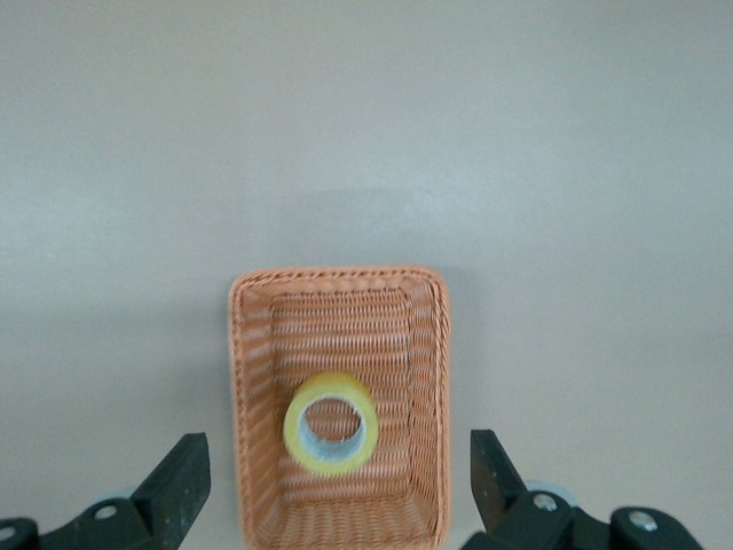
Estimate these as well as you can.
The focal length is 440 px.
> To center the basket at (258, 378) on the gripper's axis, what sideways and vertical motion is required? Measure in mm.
It's 115 mm left and 98 mm down.
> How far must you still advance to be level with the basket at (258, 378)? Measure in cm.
34.2 cm in the pointing direction.
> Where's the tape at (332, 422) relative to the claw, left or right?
Left.
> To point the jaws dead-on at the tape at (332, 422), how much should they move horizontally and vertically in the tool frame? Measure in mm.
The gripper should go 31 mm left and 163 mm down.
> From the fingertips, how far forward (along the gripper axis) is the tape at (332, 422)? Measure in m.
0.367 m.
